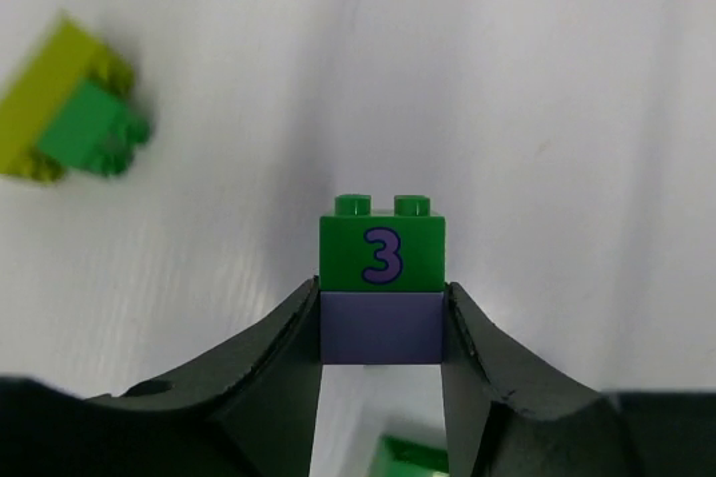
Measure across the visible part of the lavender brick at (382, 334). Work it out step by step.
Physical size ≈ 1.8 cm
Endpoints: (382, 293), (382, 364)
Apparent size = 364 - 293 = 71 px
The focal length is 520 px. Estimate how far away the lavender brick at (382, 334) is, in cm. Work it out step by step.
Depth = focal length × physical size / apparent size = 520 × 1.8 / 71 = 13.2 cm
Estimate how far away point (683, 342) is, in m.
0.281
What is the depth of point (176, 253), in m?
0.238
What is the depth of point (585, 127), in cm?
27.5
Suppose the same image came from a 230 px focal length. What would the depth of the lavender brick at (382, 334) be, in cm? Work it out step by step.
Depth = focal length × physical size / apparent size = 230 × 1.8 / 71 = 5.8 cm
